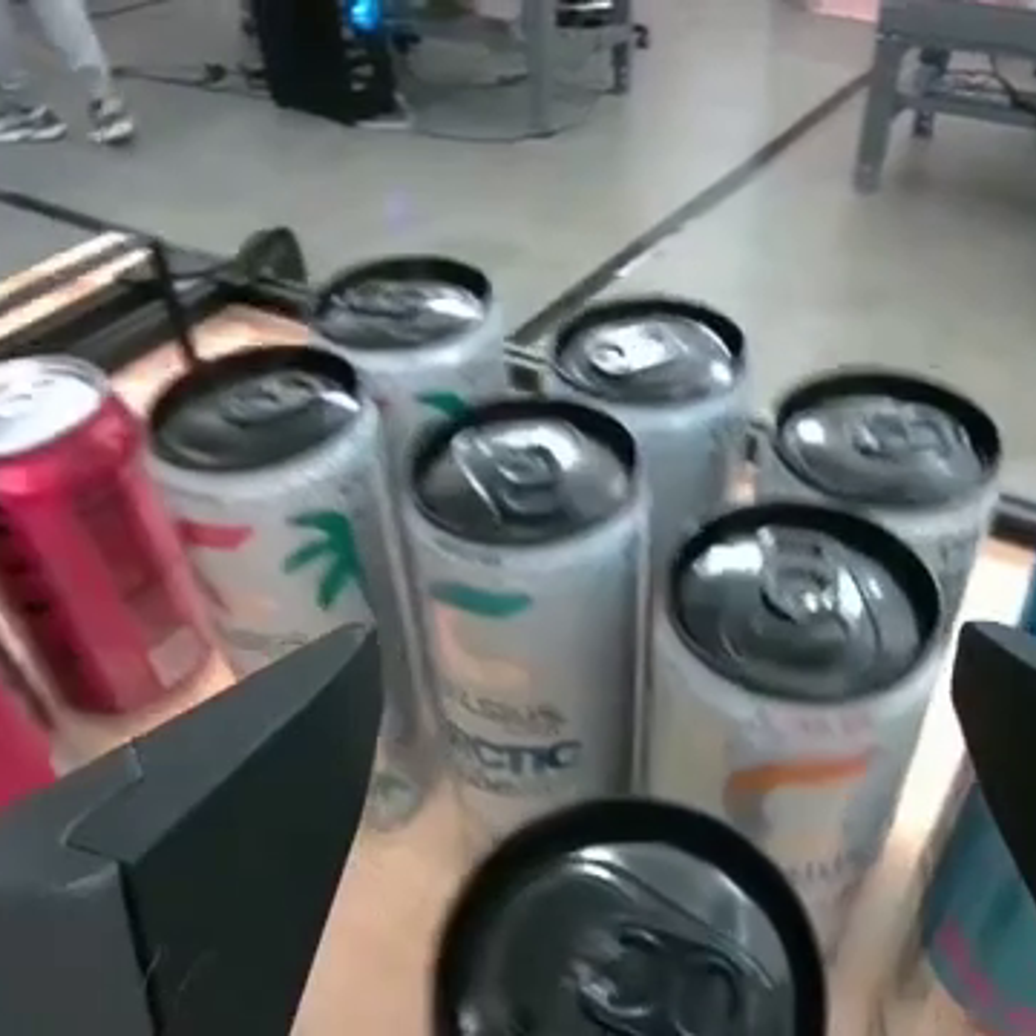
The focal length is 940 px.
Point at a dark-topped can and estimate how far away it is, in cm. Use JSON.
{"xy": [623, 928], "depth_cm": 13.3}
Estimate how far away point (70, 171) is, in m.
3.151
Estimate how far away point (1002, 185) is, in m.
2.933
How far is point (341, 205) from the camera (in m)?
2.899
